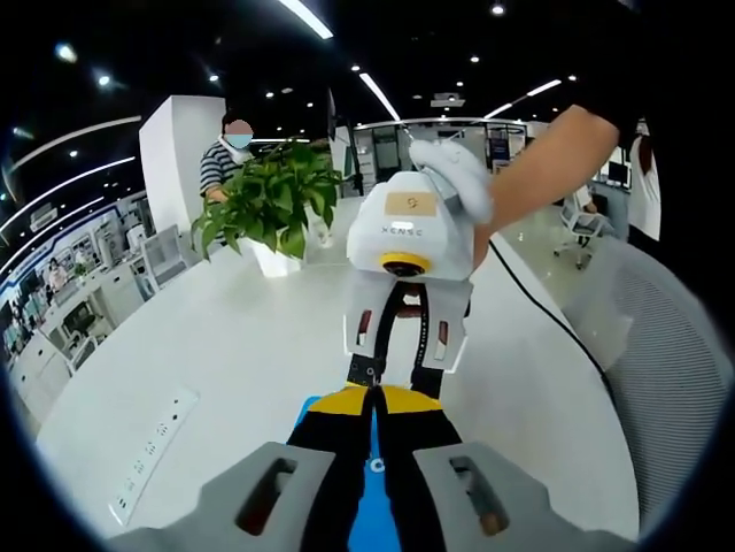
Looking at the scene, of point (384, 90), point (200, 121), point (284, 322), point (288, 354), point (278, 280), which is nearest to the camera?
point (288, 354)

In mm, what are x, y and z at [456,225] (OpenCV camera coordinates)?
(43, -26, 118)

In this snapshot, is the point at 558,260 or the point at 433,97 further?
the point at 433,97

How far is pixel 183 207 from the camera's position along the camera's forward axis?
2.13 meters

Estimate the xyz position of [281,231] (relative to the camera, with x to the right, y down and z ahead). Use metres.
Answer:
(-0.205, -0.102, 0.517)

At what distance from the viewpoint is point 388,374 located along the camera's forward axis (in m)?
0.30

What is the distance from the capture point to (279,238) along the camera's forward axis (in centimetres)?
51.5

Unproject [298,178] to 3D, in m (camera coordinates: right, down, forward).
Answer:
(-0.167, -0.219, 0.495)

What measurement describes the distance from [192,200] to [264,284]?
2.64 m

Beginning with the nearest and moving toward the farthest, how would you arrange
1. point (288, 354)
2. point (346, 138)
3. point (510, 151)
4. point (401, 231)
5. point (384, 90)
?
point (401, 231) < point (288, 354) < point (346, 138) < point (384, 90) < point (510, 151)

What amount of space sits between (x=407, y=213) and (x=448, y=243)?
0.02 meters

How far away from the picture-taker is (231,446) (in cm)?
19.9

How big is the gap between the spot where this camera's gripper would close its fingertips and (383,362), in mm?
53

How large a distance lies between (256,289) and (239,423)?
38.8 cm

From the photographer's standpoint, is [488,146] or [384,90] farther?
[488,146]

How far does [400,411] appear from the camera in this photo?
3.18 inches

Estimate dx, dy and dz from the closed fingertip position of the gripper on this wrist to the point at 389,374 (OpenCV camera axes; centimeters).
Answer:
(1.9, 6.8, 18.1)

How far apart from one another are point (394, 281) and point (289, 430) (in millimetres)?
214

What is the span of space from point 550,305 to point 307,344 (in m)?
0.43

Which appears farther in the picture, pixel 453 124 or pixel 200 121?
pixel 453 124

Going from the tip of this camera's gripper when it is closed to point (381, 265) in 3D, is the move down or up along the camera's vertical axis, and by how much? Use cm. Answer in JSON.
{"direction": "up", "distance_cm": 6.5}

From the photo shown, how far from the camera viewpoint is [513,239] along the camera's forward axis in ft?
9.11

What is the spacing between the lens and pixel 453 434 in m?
0.06

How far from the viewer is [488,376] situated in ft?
0.86

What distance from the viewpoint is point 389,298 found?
0.17 m

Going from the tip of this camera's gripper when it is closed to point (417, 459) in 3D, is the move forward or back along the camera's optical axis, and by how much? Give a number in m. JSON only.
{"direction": "back", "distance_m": 0.064}

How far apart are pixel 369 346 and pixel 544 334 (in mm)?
300
